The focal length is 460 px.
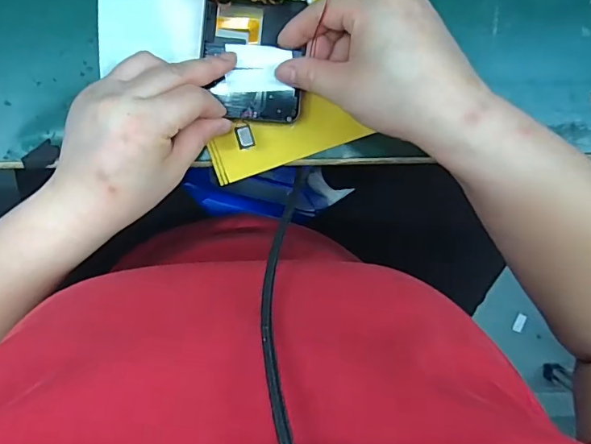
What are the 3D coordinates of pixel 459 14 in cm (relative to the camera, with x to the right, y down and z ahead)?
(11.4, -14.8, 33.2)

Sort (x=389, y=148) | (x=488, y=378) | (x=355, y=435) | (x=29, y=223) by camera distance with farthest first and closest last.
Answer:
(x=389, y=148), (x=29, y=223), (x=488, y=378), (x=355, y=435)

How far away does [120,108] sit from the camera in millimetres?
240

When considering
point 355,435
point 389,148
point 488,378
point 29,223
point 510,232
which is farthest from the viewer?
point 389,148

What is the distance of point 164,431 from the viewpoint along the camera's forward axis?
0.605 ft

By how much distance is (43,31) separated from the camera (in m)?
0.29

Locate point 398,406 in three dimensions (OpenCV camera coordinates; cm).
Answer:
(3.7, 6.8, 18.9)

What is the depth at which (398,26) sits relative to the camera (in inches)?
9.64

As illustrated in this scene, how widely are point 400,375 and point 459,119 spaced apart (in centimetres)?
13.3

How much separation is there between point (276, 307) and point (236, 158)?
13.4cm

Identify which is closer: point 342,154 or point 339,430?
point 339,430

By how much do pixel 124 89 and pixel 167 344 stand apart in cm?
14.3

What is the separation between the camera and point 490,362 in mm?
250

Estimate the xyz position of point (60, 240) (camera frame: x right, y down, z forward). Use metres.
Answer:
(-0.143, 0.011, 0.264)

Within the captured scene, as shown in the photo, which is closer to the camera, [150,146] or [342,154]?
[150,146]

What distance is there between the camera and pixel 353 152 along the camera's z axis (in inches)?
13.39

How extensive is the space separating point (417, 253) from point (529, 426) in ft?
1.19

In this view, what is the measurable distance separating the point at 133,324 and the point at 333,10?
20.5cm

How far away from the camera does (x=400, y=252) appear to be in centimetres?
56.1

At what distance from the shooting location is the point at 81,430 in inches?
7.15

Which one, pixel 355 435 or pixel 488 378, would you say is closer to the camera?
pixel 355 435

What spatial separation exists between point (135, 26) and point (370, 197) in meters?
0.34

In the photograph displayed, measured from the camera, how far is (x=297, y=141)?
0.33 metres
